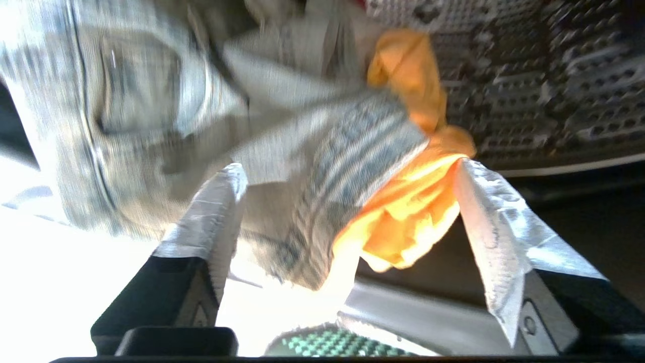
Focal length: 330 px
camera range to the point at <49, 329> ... 49.3cm
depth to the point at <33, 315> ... 48.5cm
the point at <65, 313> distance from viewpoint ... 50.2cm
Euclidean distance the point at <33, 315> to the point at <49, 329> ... 3.2cm
